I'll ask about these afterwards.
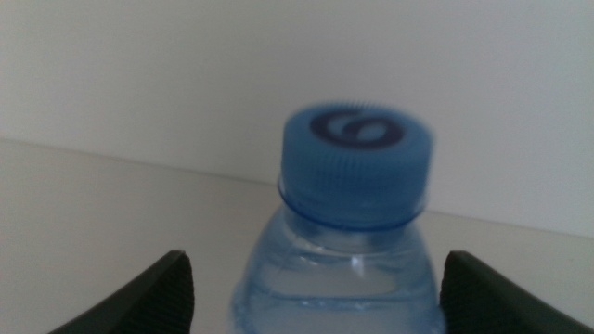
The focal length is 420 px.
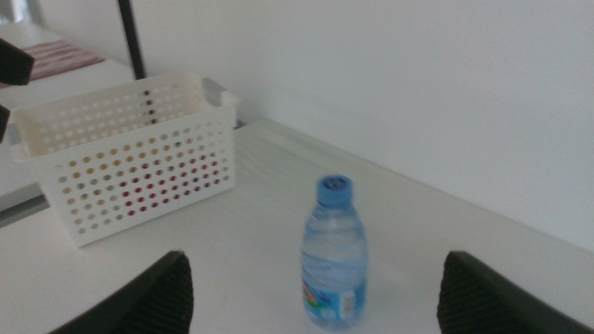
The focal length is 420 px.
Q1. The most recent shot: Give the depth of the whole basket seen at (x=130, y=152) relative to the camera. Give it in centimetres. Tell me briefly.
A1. Around 53.1 centimetres.

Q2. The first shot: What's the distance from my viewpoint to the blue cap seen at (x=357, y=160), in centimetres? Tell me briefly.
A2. Approximately 31.1 centimetres.

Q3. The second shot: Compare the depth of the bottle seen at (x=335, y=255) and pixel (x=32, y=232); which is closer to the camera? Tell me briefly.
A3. That's the bottle seen at (x=335, y=255).

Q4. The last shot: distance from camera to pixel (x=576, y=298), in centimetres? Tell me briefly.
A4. About 42.9 centimetres.

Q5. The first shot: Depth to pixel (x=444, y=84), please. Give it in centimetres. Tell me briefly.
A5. Depth: 27.2 centimetres.

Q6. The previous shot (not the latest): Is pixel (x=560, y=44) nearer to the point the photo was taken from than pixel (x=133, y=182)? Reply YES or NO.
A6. YES.

